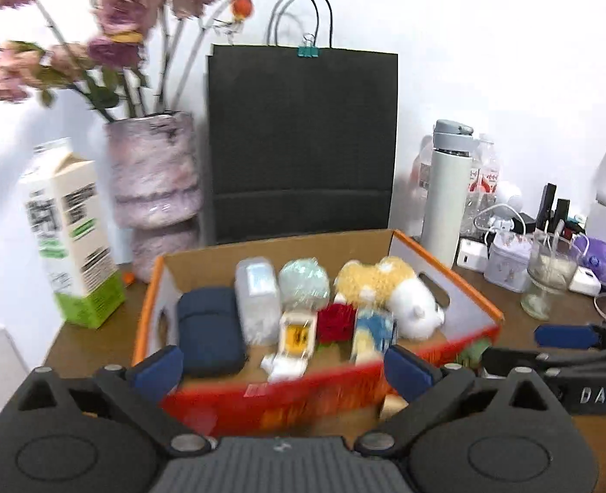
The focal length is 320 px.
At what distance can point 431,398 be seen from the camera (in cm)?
7.4

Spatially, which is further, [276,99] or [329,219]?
[329,219]

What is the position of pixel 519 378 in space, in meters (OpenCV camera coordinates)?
(0.067, 0.038, 0.076)

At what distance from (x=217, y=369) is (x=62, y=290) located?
23.1 cm

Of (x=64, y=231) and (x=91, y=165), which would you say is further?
(x=91, y=165)

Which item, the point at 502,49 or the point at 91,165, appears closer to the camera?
the point at 91,165

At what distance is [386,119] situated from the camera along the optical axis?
1.328 ft

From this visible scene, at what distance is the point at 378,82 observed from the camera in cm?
38.5

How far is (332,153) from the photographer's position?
1.374ft

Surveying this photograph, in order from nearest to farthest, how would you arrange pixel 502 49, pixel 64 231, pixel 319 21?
pixel 64 231 < pixel 319 21 < pixel 502 49

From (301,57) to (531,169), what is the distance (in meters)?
0.623

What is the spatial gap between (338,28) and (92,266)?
1.641ft

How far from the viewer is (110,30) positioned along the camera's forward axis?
213 mm

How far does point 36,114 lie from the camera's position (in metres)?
0.373

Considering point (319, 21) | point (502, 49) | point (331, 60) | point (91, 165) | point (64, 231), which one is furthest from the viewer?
point (502, 49)

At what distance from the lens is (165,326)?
0.988 feet

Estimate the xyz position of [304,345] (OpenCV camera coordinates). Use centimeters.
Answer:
(0.2, 9.2, 29.2)

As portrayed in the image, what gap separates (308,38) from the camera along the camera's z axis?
1.437 ft

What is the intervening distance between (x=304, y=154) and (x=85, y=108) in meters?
0.364

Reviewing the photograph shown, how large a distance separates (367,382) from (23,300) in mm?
701

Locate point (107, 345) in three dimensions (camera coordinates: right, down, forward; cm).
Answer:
(-22.6, 11.2, 31.3)

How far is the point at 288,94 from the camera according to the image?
381mm

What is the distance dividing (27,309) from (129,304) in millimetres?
384
